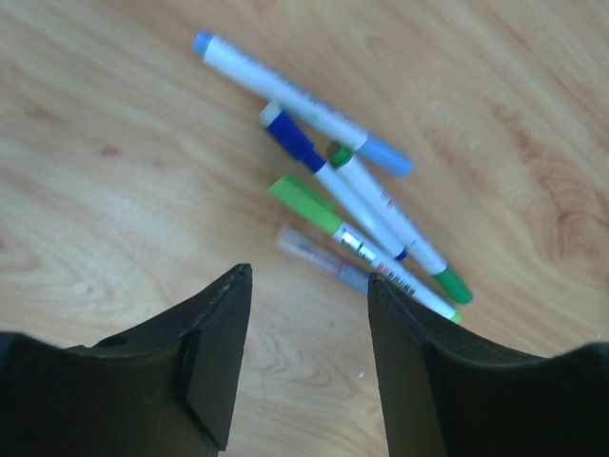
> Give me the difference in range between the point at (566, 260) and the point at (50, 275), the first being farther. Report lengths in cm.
6.8
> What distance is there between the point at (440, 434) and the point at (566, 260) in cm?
23.4
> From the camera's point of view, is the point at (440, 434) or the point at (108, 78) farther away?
point at (108, 78)
